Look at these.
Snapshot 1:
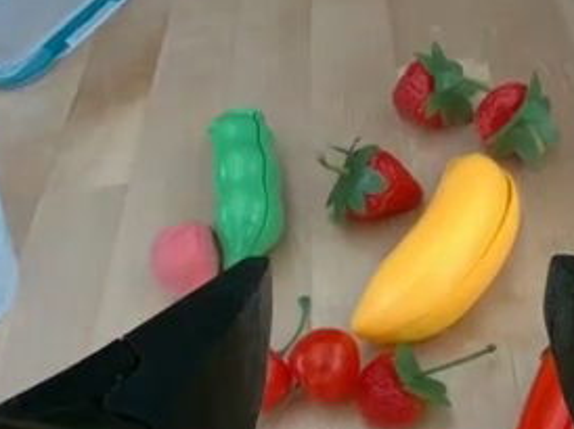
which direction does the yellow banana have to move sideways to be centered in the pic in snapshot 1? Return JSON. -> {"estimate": "left"}
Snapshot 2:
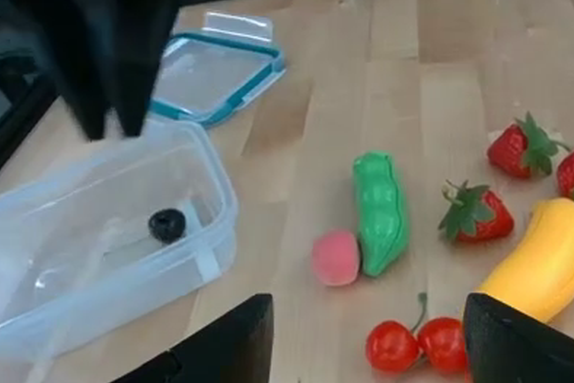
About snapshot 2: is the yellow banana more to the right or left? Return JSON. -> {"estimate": "right"}
